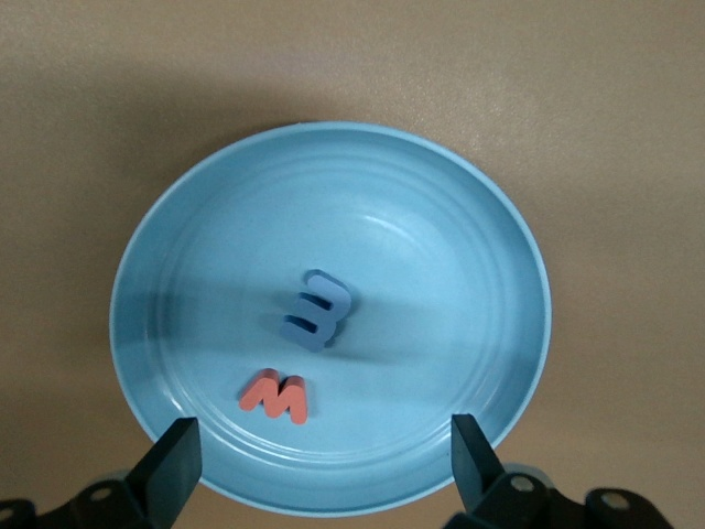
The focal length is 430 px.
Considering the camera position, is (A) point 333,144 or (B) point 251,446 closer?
(A) point 333,144

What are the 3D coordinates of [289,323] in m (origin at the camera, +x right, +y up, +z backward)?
(-0.031, -0.027, -0.201)

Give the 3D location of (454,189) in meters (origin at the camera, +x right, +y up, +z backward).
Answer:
(0.043, 0.034, -0.186)

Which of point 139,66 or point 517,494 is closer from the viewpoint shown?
point 517,494

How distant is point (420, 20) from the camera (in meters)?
0.174

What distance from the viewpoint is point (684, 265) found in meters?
0.216

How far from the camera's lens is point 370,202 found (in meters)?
0.193

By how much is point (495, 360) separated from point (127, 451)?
204 millimetres

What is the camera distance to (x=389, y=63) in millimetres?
179

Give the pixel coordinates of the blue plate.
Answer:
[485, 263]

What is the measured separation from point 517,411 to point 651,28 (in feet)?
0.593

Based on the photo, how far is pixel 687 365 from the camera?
0.773ft

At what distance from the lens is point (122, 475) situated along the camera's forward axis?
22.8 centimetres

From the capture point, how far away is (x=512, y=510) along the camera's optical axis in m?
0.095

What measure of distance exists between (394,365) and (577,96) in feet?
0.500

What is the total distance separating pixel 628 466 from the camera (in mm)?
256

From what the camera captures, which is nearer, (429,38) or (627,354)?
(429,38)

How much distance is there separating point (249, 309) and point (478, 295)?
0.112 metres
